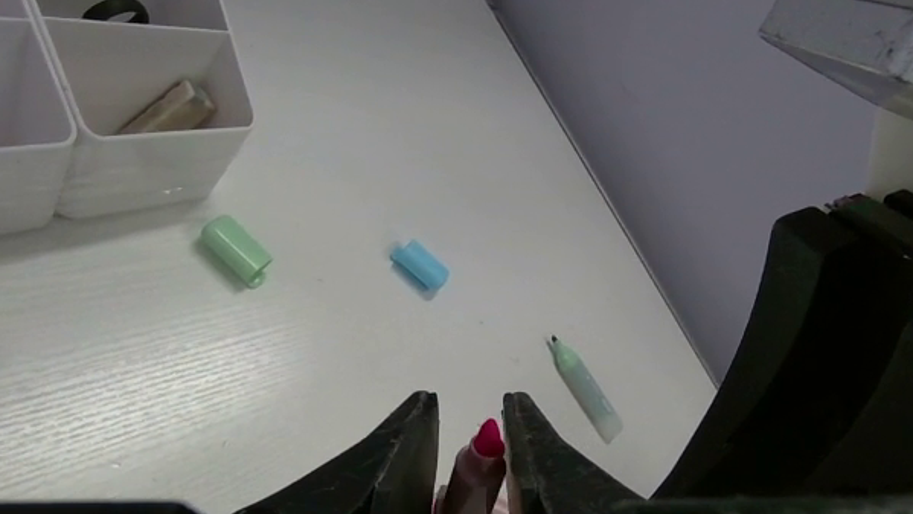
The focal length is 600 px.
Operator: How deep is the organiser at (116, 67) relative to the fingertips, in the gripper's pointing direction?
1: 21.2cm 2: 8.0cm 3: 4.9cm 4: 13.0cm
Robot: 1: 21.2cm
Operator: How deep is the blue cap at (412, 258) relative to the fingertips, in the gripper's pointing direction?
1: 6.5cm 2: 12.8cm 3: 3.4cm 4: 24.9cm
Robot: 4: 24.9cm
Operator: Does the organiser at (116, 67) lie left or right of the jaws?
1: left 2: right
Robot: 1: left
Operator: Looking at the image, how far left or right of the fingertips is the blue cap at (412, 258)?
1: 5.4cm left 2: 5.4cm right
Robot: 1: 5.4cm left
